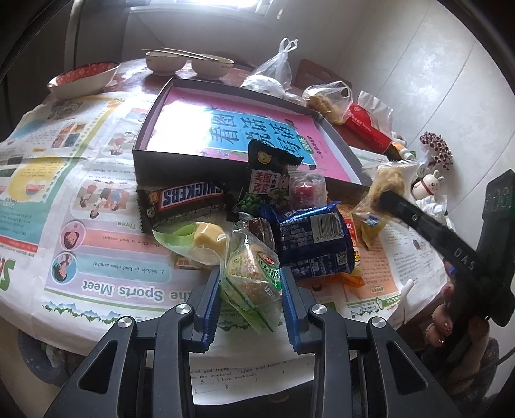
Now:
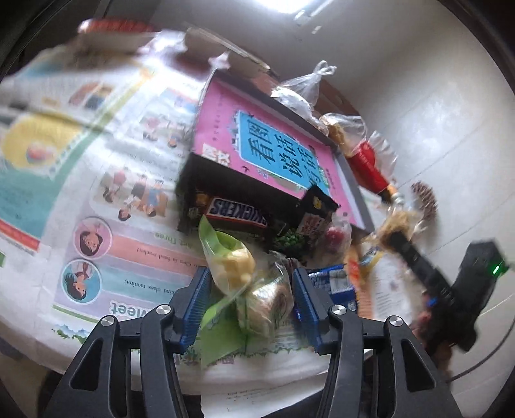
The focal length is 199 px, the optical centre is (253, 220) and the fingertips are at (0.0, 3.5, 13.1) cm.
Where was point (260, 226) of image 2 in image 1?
[215, 195]
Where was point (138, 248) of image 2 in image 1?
[104, 236]
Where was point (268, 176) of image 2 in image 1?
[230, 154]
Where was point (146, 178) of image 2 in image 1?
[113, 183]
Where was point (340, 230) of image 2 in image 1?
[308, 185]
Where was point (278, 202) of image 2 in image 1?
[227, 170]
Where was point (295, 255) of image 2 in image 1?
[259, 215]
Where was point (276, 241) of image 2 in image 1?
[234, 206]
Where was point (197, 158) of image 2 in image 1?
[137, 153]
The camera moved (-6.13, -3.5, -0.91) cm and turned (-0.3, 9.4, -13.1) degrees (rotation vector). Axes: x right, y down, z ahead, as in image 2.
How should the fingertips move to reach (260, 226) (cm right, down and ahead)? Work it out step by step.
Same point in image 1: (215, 195)
Lens distortion: small
Without the rotation = (215, 195) rotated by (0.3, -9.4, 13.1) degrees = (187, 181)
Disparity in x = 187 − 260 = -73 px
Pixels from centre = 187 − 253 = -66 px
Depth = (focal length × move right − pixels from centre × move ahead) ÷ disparity = (199 × (-6.13) − (-66) × (-0.91)) ÷ (-73) = (-1219.87 − 60.06) ÷ (-73) = -1279.93 ÷ (-73) = 17.5 cm
Right of the camera = (x − centre x) × depth ÷ focal length = (260 − 253) × 17.5 ÷ 199 = 0.6 cm
Down from the camera = (y − centre y) × depth ÷ focal length = (226 − 220) × 17.5 ÷ 199 = 0.5 cm
Offset = (right, down, depth) − fingertips = (0.6, 0.5, 17.5) − (0.0, 3.5, 13.1) = (0.6, -3.0, 4.4) cm
Between the fingers? no
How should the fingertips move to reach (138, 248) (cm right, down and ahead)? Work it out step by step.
Same point in image 1: (104, 236)
Lens distortion: too large to triangulate
Depth by eye ≈ 11.2 cm
Right of the camera ≈ -7.4 cm
Down from the camera ≈ 1.8 cm
Offset = (right, down, depth) − fingertips = (-7.4, 1.8, 11.2) − (0.0, 3.5, 13.1) = (-7.4, -1.7, -1.9) cm
Between the fingers? no
